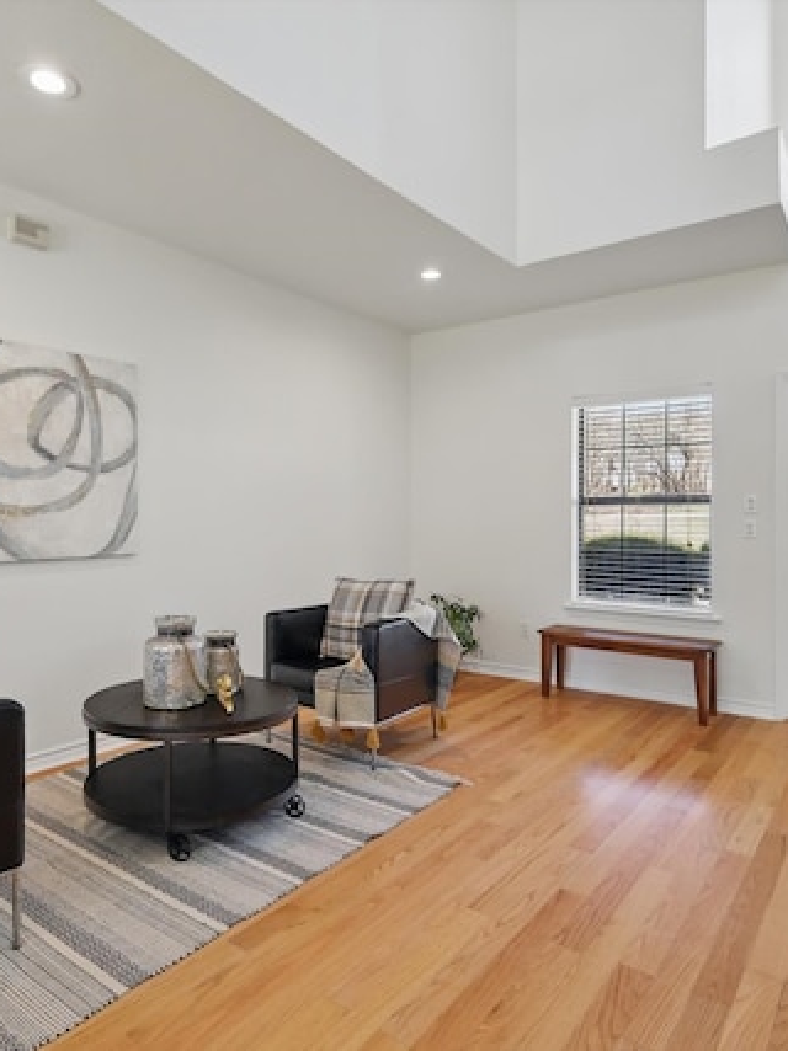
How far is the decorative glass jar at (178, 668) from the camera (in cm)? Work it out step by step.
Opposite edges: (175, 614), (174, 711)
Real size ≈ 38.1 cm
Apparent size = √((175 − 174)² + (711 − 614)²) = 97 px
Focal length ≈ 710 px
Depth = focal length × real size / apparent size = 710 × 38.1 / 97 = 278.9 cm
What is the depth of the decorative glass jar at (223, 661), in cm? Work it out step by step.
Opposite edges: (217, 630), (221, 701)
Real size ≈ 29.1 cm
Apparent size = √((221 − 217)² + (701 − 630)²) = 71 px
Depth = focal length × real size / apparent size = 710 × 29.1 / 71 = 291.0 cm
